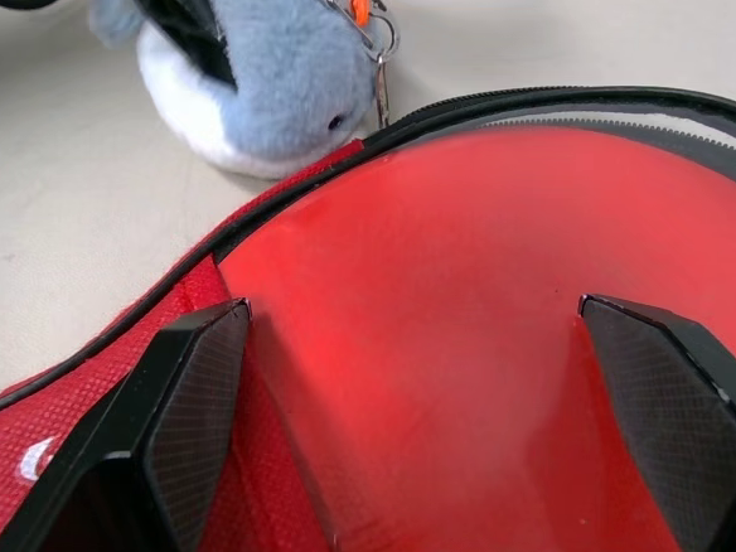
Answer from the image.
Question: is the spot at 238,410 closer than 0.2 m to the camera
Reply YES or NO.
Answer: YES

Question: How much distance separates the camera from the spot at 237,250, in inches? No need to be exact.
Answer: 4 in

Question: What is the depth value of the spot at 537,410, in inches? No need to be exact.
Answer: 4 in

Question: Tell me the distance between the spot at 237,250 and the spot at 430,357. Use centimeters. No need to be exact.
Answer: 5 cm

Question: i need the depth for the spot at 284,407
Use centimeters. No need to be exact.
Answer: 10 cm

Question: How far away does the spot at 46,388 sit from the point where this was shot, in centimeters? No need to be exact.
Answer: 11 cm

